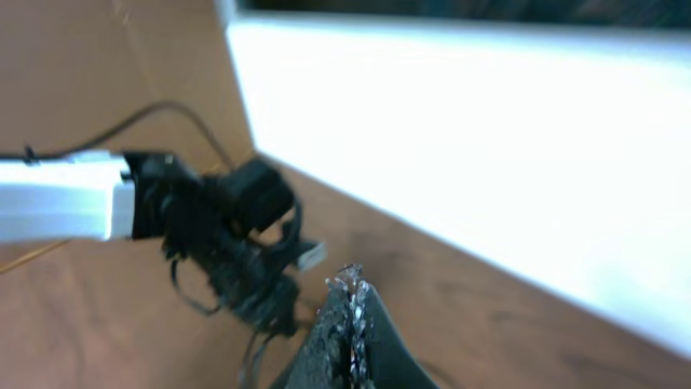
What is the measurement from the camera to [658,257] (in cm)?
43.0

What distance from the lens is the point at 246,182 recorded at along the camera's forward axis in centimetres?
35.5

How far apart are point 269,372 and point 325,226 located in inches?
12.76

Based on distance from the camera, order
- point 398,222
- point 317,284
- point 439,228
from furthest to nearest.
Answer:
point 398,222
point 439,228
point 317,284

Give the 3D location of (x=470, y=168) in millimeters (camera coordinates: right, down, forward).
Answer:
(207, -40, 565)

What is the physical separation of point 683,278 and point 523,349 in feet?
0.692

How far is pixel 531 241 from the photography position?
0.547 metres

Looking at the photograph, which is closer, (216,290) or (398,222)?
(216,290)

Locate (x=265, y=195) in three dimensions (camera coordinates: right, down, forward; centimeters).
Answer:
(-7.9, 0.2, 36.0)

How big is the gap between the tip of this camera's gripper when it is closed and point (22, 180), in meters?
0.248

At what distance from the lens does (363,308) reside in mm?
80

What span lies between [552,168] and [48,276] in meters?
0.953

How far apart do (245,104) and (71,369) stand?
0.723 m

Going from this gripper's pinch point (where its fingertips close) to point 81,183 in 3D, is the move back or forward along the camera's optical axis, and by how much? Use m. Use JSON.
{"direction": "forward", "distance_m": 0.149}

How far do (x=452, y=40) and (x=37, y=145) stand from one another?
0.832 m

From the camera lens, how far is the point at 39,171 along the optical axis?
0.801ft

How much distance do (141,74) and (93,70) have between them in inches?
3.76

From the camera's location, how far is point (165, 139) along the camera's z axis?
0.905 m

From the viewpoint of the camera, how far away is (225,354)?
0.539m

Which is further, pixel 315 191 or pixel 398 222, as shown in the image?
pixel 315 191

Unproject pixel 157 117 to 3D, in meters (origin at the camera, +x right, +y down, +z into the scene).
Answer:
(-0.463, -0.189, 0.872)

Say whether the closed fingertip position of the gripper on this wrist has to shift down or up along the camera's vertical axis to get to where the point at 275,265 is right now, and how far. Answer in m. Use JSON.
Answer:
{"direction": "down", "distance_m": 0.049}

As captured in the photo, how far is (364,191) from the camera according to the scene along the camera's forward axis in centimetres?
80.0

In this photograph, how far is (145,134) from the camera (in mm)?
865

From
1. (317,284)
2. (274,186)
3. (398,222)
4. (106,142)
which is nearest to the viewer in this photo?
(274,186)

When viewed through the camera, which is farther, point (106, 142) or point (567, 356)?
point (106, 142)

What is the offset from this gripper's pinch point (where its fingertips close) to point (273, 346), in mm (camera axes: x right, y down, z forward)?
(-106, 203, 448)
